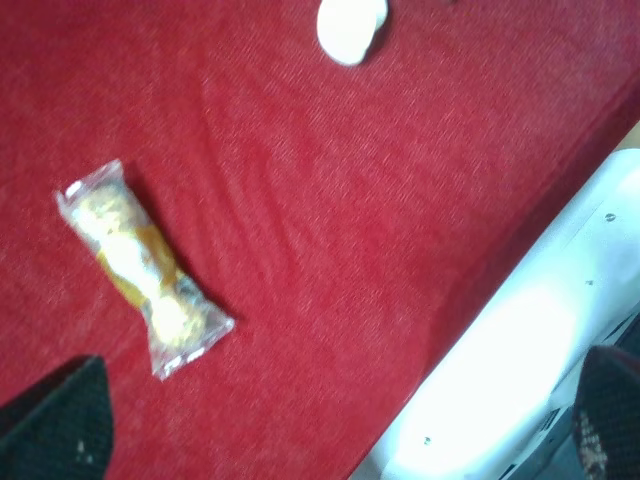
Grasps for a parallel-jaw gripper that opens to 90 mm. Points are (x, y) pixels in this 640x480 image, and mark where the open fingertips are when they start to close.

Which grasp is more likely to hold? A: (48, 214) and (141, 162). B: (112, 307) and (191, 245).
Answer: B

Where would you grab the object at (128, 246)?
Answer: [[106, 293], [184, 241]]

